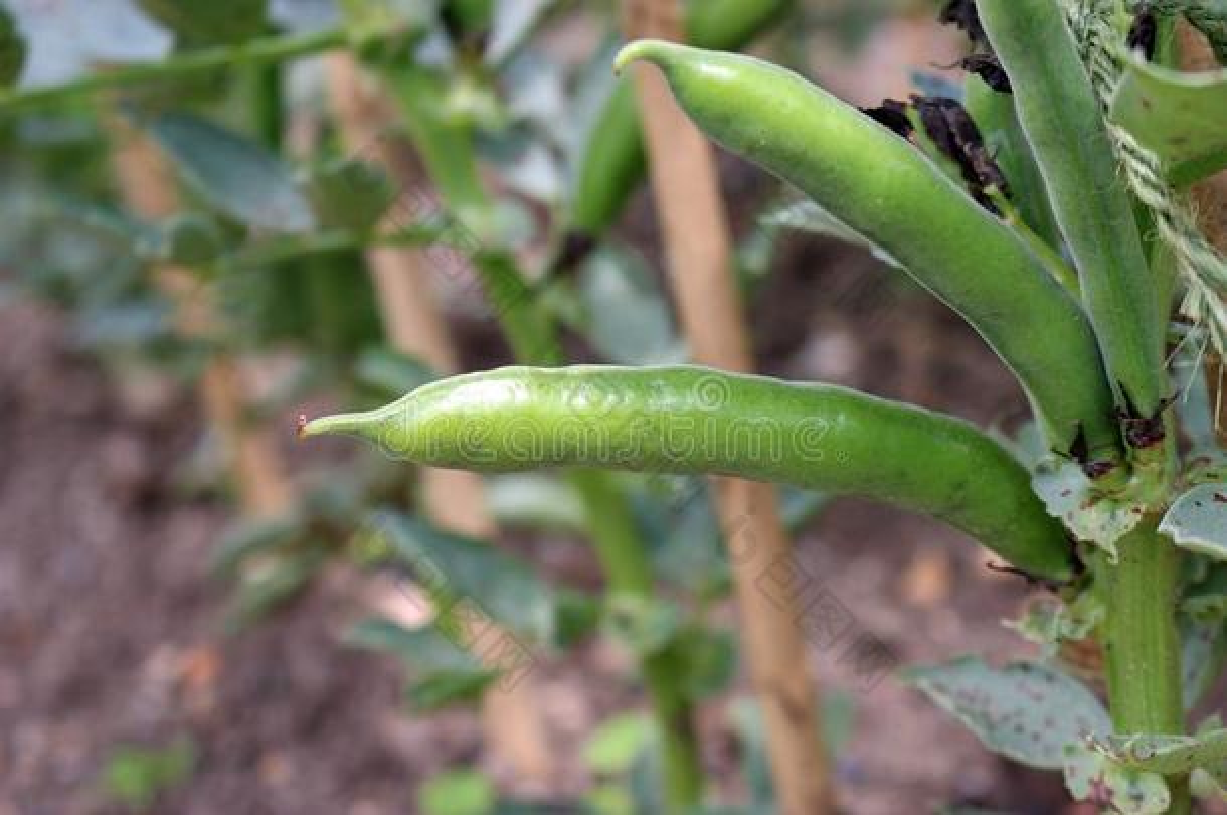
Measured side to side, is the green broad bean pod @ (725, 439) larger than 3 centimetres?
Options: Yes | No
No
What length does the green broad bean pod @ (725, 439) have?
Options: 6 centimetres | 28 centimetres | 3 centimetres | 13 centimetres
13 centimetres
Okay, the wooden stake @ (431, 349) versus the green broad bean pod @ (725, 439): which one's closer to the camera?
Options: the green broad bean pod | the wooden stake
the green broad bean pod
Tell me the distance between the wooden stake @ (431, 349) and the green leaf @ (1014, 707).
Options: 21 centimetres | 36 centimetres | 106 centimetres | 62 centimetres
36 centimetres
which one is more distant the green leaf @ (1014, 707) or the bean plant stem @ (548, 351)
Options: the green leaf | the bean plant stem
the bean plant stem
